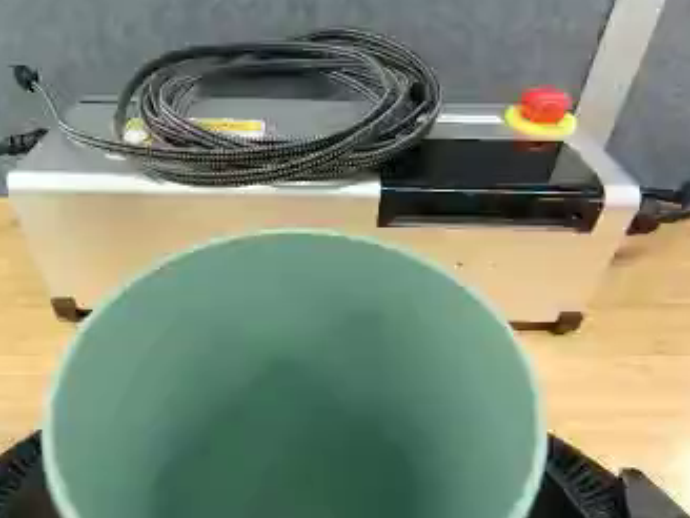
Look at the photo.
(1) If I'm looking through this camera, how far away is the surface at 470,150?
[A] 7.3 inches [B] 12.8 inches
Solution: [B]
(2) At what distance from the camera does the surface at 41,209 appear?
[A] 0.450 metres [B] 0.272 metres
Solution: [B]
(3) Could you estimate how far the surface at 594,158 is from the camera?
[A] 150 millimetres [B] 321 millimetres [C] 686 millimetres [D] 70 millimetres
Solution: [B]
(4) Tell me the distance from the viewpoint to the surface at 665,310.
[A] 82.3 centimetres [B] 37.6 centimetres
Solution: [B]
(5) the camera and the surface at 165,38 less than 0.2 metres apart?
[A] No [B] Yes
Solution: [A]
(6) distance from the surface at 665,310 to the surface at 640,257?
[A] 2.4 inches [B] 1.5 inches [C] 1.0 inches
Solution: [A]
